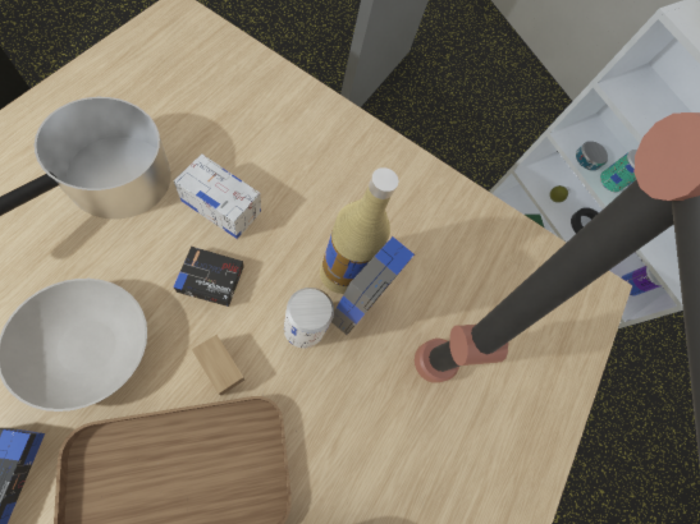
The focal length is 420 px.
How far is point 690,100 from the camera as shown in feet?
3.57

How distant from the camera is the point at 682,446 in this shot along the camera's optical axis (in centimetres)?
160.6

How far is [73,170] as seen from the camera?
712 millimetres

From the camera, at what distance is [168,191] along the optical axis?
73.4 cm

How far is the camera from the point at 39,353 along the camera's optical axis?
0.60 meters

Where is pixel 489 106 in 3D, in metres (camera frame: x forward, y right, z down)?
(2.094, 0.700, -0.777)

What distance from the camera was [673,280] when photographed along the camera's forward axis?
1130 mm

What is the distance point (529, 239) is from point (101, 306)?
0.77 m

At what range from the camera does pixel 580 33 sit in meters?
2.05

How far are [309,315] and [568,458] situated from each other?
50.5 cm

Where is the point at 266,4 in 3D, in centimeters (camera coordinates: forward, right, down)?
(207.1, -40.5, -125.9)

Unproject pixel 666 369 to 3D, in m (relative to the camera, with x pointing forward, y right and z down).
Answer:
(1.720, 1.325, 0.454)

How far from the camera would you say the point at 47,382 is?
1.909 ft

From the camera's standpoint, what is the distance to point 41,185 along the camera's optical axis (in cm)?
60.0

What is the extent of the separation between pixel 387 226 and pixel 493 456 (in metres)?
0.42

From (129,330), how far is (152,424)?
0.14m

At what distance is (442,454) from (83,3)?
7.537ft

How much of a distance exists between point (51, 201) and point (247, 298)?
0.35 metres
